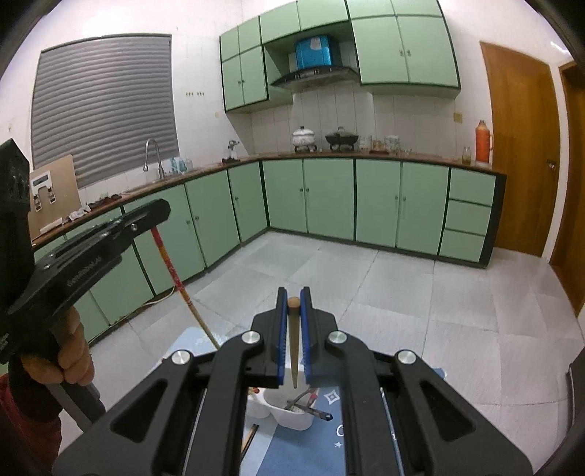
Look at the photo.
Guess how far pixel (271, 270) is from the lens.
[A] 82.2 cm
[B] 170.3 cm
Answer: [B] 170.3 cm
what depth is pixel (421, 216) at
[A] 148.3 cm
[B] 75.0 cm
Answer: [A] 148.3 cm
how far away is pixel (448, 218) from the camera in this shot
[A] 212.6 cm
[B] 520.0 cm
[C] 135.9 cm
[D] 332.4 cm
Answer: [C] 135.9 cm
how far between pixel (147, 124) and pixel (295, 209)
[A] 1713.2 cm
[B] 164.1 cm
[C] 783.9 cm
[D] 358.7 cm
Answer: [B] 164.1 cm
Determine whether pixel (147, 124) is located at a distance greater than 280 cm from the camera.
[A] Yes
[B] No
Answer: [B] No
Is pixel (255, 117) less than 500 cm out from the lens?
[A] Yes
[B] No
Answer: [A] Yes
